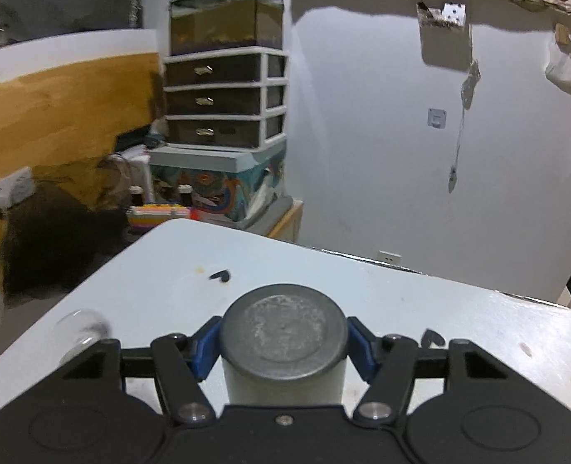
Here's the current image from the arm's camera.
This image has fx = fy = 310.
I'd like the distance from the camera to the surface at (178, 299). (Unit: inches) 13.2
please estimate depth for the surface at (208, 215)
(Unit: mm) 844
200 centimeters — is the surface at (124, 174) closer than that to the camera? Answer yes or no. Yes.
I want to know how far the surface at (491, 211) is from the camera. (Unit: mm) 817
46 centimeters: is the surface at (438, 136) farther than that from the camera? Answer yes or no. Yes.
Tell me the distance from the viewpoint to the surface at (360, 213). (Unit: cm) 101.3
